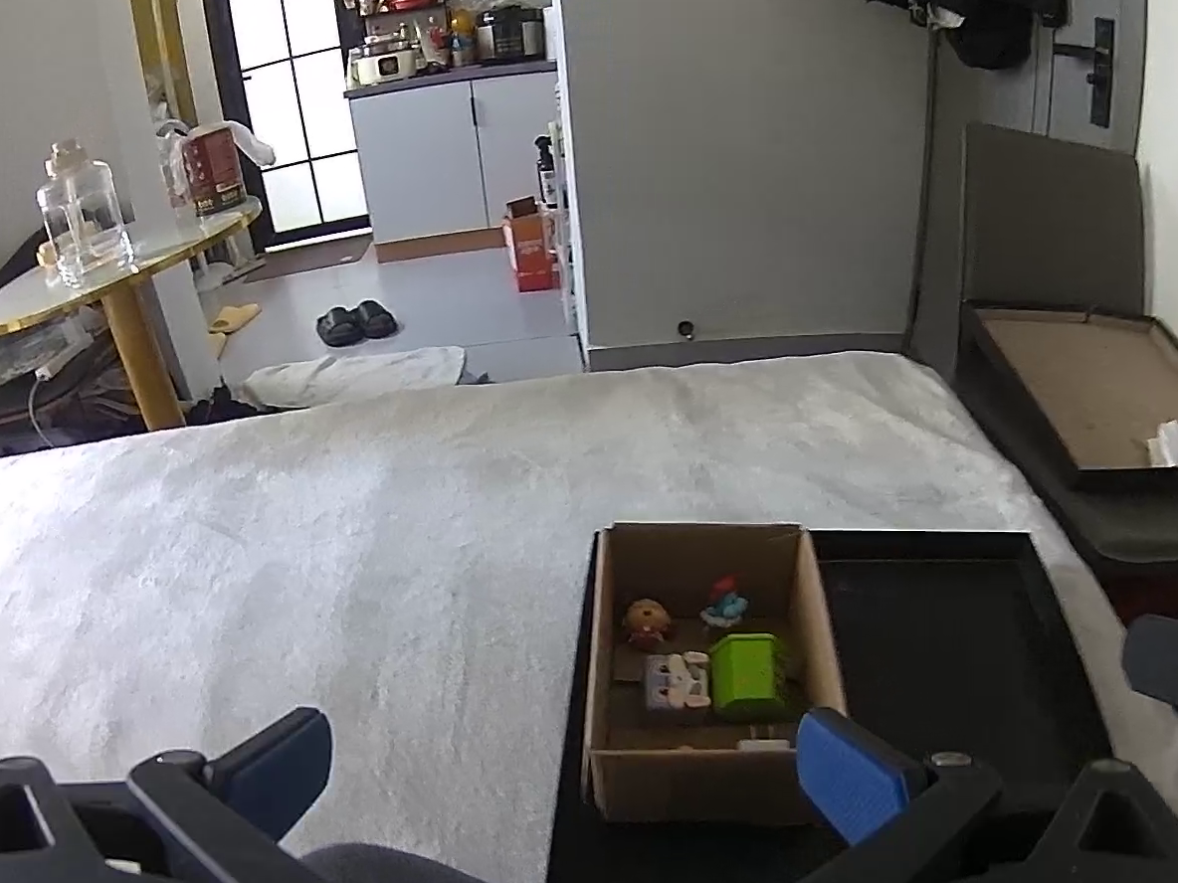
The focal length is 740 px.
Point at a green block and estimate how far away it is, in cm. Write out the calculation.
Pixel: (749, 662)
Edge pixels: (744, 634), (752, 722)
Span in pixels = √((752 - 744)² + (722 - 634)²) = 88 px
True span ≈ 6.1 cm
Distance from the camera = focal length × true span / span in pixels = 740 × 6.1 / 88 = 51.3 cm
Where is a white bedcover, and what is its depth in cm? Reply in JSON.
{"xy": [384, 563], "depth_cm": 69.3}
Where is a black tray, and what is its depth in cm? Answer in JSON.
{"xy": [953, 644], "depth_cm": 54.5}
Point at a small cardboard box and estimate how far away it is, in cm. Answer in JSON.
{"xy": [644, 770], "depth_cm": 40.1}
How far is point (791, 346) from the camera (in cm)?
185.8
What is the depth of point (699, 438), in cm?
82.1
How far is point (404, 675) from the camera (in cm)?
57.5
